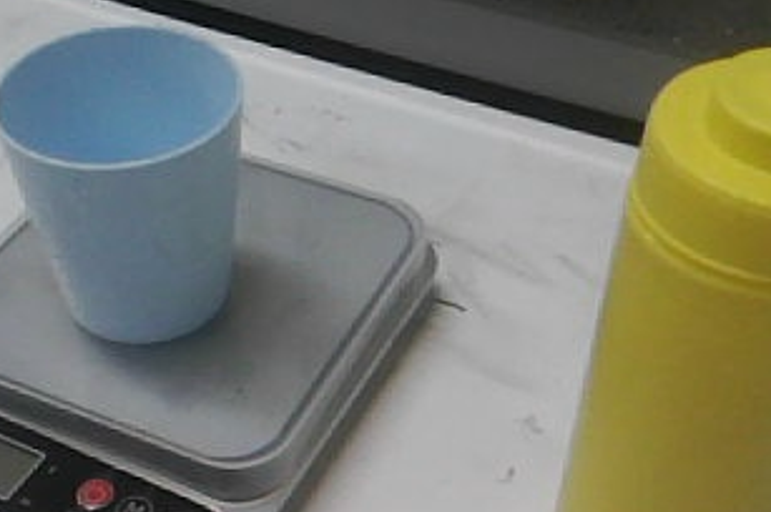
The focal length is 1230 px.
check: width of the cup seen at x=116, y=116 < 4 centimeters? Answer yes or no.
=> No
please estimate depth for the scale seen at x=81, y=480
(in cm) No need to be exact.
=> Roughly 39 centimeters
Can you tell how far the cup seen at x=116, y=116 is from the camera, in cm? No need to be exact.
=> Roughly 40 centimeters
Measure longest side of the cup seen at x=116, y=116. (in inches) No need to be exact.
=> Roughly 4 inches
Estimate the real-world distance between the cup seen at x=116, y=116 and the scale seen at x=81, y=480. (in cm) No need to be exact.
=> Roughly 12 centimeters
